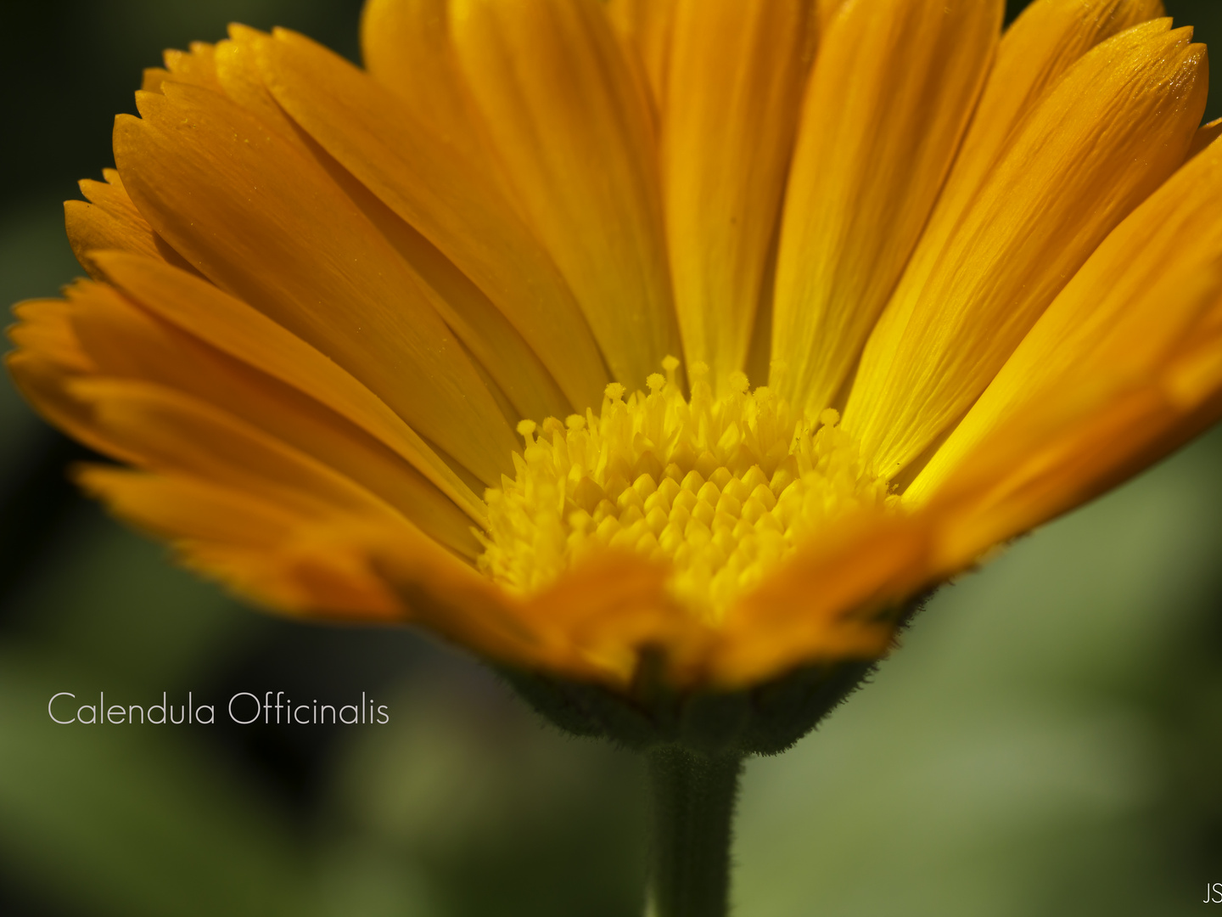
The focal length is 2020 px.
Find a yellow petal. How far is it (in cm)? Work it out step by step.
Pixel: (1024, 238)
Edges: (864, 448), (1185, 32)
Apparent span = √((1185 - 864)² + (448 - 32)²) = 525 px
Actual span ≈ 1.9 cm
Distance = focal length × actual span / apparent span = 2020 × 1.9 / 525 = 7.3 cm
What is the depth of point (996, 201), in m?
0.076
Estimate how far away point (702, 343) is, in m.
0.088
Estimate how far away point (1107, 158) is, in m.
0.071
